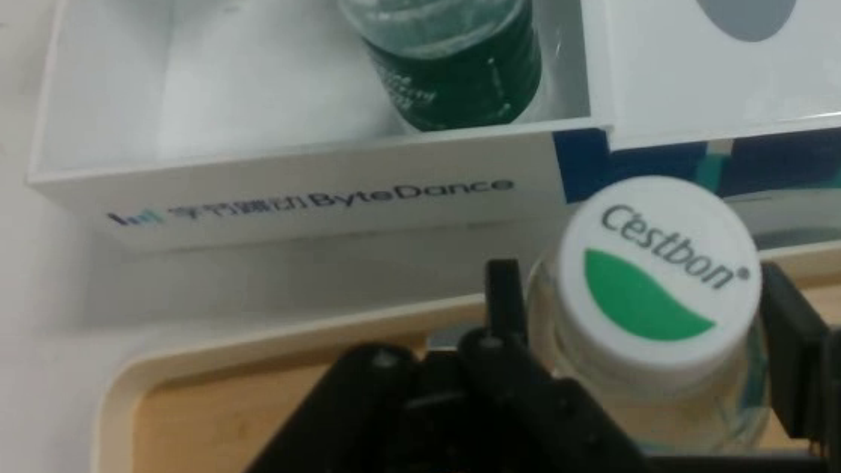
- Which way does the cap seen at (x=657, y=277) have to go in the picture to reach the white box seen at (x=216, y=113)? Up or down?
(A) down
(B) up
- (B) up
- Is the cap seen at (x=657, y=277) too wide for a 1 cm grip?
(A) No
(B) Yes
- (B) Yes
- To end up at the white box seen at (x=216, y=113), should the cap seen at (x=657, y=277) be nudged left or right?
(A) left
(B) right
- (A) left
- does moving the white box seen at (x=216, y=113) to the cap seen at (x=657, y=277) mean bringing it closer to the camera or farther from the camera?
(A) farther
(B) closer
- (B) closer
